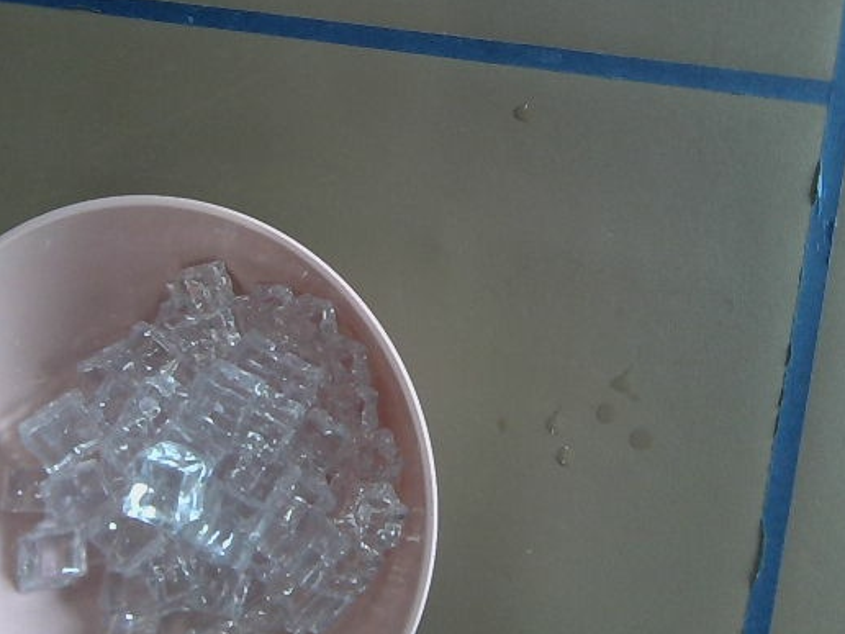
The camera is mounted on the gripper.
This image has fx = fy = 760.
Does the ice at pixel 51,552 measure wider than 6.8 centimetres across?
No.
